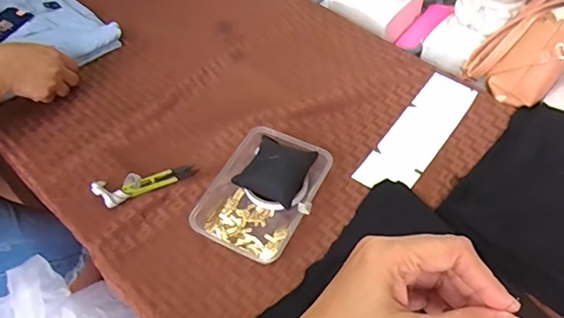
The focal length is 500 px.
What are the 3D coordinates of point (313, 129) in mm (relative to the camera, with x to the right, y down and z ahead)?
(44, -40, 705)

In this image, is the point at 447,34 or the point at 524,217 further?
the point at 447,34

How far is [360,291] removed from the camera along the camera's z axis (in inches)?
10.38

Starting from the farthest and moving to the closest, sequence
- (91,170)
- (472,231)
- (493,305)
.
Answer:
1. (91,170)
2. (472,231)
3. (493,305)

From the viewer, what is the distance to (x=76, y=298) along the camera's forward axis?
84.1 centimetres

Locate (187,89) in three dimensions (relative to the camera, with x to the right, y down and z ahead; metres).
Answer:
(-0.143, -0.105, 0.756)

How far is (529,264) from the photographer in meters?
0.557

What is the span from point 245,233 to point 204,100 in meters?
0.239

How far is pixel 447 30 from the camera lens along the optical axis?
0.822m

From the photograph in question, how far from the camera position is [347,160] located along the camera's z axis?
66.8cm

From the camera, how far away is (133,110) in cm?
72.5

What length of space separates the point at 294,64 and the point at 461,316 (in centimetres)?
58.5

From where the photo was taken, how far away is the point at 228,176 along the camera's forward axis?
0.634 meters

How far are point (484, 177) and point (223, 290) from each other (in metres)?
0.360

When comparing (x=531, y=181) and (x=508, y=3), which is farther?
(x=508, y=3)

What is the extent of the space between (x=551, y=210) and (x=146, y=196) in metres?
0.499

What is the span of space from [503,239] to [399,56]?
1.109 ft

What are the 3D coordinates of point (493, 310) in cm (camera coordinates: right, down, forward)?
(11.6, 8.4, 26.9)

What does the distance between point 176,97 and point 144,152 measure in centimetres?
10.5

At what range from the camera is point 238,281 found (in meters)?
0.579

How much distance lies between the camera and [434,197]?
2.061 ft

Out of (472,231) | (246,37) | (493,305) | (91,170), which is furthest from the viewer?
(246,37)

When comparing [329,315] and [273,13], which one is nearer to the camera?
[329,315]
